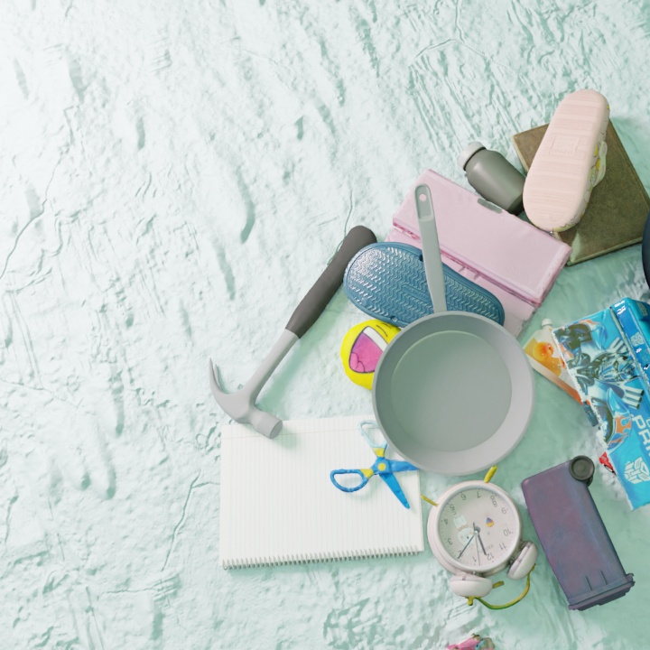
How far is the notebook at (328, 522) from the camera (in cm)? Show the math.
Opposite edges: (219, 491), (420, 491)
True size ~ 24.9 cm
Size in pixels = 420 - 219 = 201 px
Focal length ~ 830 px
Distance = focal length * true size / size in pixels = 830 * 24.9 / 201 = 102.8 cm
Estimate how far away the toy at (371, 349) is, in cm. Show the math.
Opposite edges: (382, 321), (352, 382)
True size ~ 8.8 cm
Size in pixels = sqrt((382 - 352)**2 + (382 - 321)**2) = 68 px
Distance = focal length * true size / size in pixels = 830 * 8.8 / 68 = 107.4 cm
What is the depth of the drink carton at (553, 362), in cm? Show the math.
Opposite edges: (547, 319), (580, 403)
True size ~ 11.7 cm
Size in pixels = sqrt((580 - 547)**2 + (403 - 319)**2) = 90 px
Distance = focal length * true size / size in pixels = 830 * 11.7 / 90 = 107.9 cm
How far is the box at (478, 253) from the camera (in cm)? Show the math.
Opposite edges: (403, 199), (549, 292)
True size ~ 22.9 cm
Size in pixels = sqrt((549 - 403)**2 + (292 - 199)**2) = 173 px
Distance = focal length * true size / size in pixels = 830 * 22.9 / 173 = 109.9 cm
